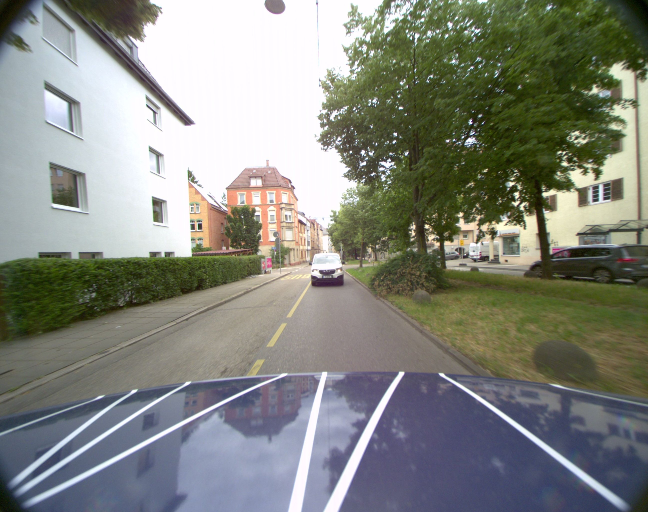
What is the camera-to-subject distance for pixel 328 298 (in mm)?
8905

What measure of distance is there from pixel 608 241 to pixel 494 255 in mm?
12358

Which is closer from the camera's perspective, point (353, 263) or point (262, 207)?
point (353, 263)

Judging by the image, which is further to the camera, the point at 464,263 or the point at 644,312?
the point at 464,263

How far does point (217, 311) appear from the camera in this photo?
7962 mm

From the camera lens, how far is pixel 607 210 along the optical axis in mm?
14878

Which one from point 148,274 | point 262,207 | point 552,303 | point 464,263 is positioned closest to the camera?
point 552,303

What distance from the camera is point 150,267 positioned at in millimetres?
8244

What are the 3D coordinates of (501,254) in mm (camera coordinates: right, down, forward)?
(18710, -436, 24200)

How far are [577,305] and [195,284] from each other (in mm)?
13639

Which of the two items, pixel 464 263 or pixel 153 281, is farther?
pixel 464 263

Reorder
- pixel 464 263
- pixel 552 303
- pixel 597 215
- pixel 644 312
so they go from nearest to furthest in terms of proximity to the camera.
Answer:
1. pixel 644 312
2. pixel 552 303
3. pixel 597 215
4. pixel 464 263

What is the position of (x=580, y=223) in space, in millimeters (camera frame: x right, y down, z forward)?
(18539, -2536, 16538)

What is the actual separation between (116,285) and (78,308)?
130 centimetres

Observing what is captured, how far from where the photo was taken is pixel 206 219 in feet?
128

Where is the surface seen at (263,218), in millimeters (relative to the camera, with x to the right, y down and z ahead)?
(-10696, -6817, 39219)

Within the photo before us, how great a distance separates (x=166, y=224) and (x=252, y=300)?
8634 millimetres

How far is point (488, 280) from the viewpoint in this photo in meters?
9.79

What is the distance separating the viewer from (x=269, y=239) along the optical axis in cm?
3936

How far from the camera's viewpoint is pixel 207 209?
3895cm

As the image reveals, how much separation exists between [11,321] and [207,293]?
6.63 m

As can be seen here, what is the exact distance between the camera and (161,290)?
869 cm

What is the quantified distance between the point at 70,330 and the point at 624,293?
14993 mm
